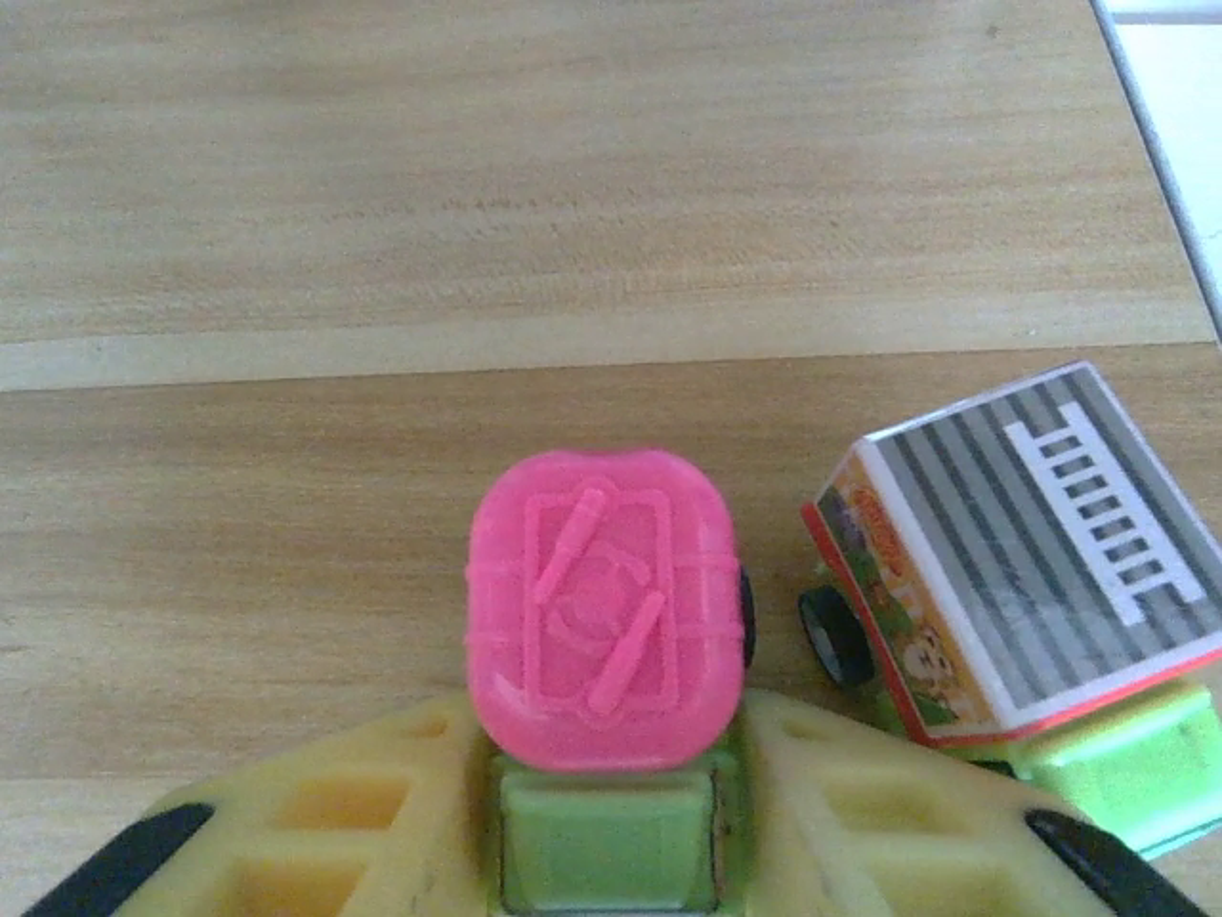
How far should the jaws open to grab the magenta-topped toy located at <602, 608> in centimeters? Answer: 2.6 cm
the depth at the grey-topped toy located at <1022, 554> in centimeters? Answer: 6.7 cm
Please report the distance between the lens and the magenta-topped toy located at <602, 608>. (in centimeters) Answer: 6.7 cm
